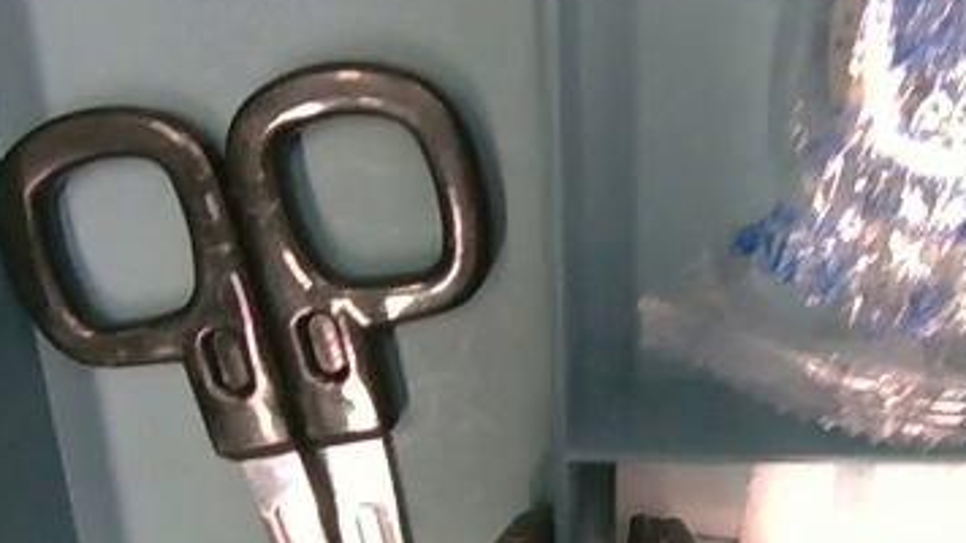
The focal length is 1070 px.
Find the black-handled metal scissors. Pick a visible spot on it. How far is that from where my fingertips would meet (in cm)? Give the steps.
Where the fingertips would meet: at (593, 530), depth ~ 14.9 cm
Black-handled metal scissors: at (272, 332), depth ~ 15.2 cm
Ahead = object depth - fingertip depth = 15.2 - 14.9 = 0.3 cm
Right of the fingertips ~ -4.6 cm
Down from the fingertips ~ -2.8 cm
Straight-line distance = sqrt(ahead**2 + right**2 + down**2) = sqrt(0.3**2 + (-4.6)**2 + (-2.8)**2) = 5.4 cm
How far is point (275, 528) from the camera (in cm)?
16.5
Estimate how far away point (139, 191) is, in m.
0.151
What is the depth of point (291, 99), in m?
0.140
